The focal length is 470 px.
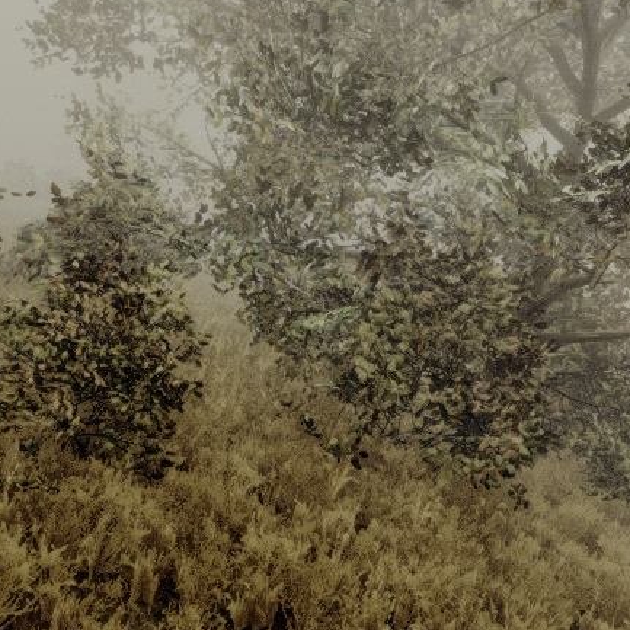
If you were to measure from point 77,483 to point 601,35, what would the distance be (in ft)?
26.8

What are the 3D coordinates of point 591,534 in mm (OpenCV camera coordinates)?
(3817, 3024, 6892)

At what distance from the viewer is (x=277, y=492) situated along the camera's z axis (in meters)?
5.26

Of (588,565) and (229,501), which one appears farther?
(588,565)

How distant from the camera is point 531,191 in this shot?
14.5 feet

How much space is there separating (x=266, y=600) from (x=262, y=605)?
71 millimetres

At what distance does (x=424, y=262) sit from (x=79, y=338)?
14.9 feet

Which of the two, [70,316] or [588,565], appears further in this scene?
[588,565]

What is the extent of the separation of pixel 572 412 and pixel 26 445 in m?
8.71

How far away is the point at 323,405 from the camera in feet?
25.5

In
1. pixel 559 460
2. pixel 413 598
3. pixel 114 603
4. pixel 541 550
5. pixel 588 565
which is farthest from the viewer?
pixel 559 460

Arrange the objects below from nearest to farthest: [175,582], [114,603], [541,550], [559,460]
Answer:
1. [114,603]
2. [175,582]
3. [541,550]
4. [559,460]

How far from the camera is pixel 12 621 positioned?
3.10 meters

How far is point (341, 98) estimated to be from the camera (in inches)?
178

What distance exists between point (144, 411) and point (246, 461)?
6.20 ft

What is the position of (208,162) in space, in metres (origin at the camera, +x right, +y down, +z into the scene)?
(-2.39, -3.43, 10.09)

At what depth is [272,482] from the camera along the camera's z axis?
508cm

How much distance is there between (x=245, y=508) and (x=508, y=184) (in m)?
4.23

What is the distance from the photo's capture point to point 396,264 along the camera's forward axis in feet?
19.0

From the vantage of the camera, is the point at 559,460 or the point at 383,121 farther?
the point at 559,460

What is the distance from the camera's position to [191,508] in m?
4.08

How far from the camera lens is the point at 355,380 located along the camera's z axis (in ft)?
20.4

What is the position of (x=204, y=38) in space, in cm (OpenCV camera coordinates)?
(-146, -365, 584)
